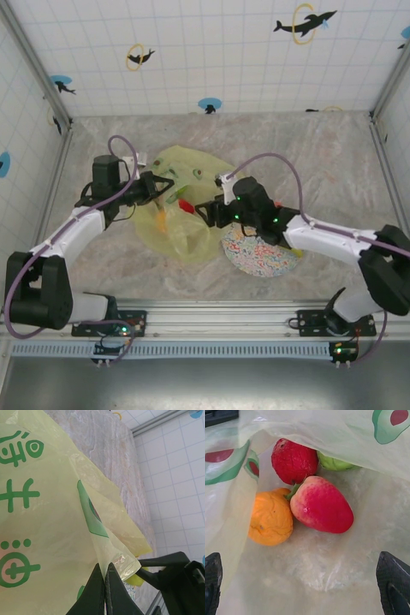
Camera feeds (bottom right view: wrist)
[INFO] the pink-red fruit at column 321, row 504 camera range: 0.231 metres
[INFO] depth reading for the orange at column 269, row 518: 0.234 metres
[INFO] the pink-red fruit at column 321, row 504 width, estimated: 0.073 metres
